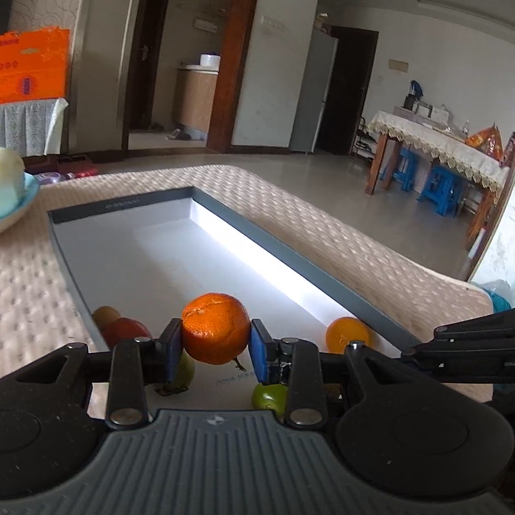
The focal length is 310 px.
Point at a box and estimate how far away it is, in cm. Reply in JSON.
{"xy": [280, 247], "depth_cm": 27.1}
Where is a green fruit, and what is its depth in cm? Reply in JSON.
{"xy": [269, 397], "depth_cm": 15.5}
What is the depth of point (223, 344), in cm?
13.8
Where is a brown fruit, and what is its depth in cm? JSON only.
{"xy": [107, 314], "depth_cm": 18.6}
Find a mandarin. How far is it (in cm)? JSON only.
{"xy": [216, 328], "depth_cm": 14.0}
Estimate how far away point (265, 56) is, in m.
2.296
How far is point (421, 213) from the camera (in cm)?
250.3
